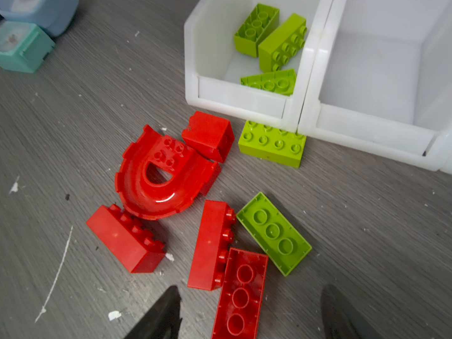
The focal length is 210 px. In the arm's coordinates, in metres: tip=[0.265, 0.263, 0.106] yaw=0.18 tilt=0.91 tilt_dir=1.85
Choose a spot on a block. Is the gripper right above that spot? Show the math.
Block: pixel (281, 241)
Where the gripper would land: (263, 288)
Gap right in the picture ≈ 0.016 m
Gap up in the picture ≈ 0.034 m
Picture right, in the arm's axes = (cos(yaw), sin(yaw)) = (cos(0.18), sin(0.18)) = (0.984, 0.179)
Picture up, in the arm's axes = (-sin(yaw), cos(yaw)) = (-0.179, 0.984)
Move = gap right * picture right + gap up * picture up = 0.016 * (0.984, 0.179) + 0.034 * (-0.179, 0.984) = (0.010, 0.036) m
New position = tip + move = (0.265, 0.263) + (0.010, 0.036) = (0.275, 0.299) m
Distance to move = sqrt(0.010^2 + 0.036^2) = 0.037 m
Lined up (within 0.02 m)? 0.037 >= 0.02, so no
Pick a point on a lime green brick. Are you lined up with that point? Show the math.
Lime green brick: pixel (260, 23)
Where the gripper would land: (263, 288)
Gap right in the picture ≈ 0.005 m
Gap up in the picture ≈ 0.281 m
Picture right, in the arm's axes = (cos(yaw), sin(yaw)) = (cos(0.18), sin(0.18)) = (0.984, 0.179)
Picture up, in the arm's axes = (-sin(yaw), cos(yaw)) = (-0.179, 0.984)
Move = gap right * picture right + gap up * picture up = 0.005 * (0.984, 0.179) + 0.281 * (-0.179, 0.984) = (-0.045, 0.277) m
New position = tip + move = (0.265, 0.263) + (-0.045, 0.277) = (0.220, 0.540) m
Distance to move = sqrt((-0.045)^2 + 0.277^2) = 0.281 m
Lined up (within 0.02 m)? 0.281 >= 0.02, so no
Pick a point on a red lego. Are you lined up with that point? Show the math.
Red lego: pixel (117, 228)
Where the gripper would land: (263, 288)
Gap right in the picture ≈ -0.120 m
Gap up in the picture ≈ 0.043 m
Picture right, in the arm's axes = (cos(yaw), sin(yaw)) = (cos(0.18), sin(0.18)) = (0.984, 0.179)
Picture up, in the arm's axes = (-sin(yaw), cos(yaw)) = (-0.179, 0.984)
Move = gap right * picture right + gap up * picture up = -0.120 * (0.984, 0.179) + 0.043 * (-0.179, 0.984) = (-0.126, 0.021) m
New position = tip + move = (0.265, 0.263) + (-0.126, 0.021) = (0.139, 0.284) m
Distance to move = sqrt((-0.126)^2 + 0.021^2) = 0.128 m
Lined up (within 0.02 m)? 0.128 >= 0.02, so no
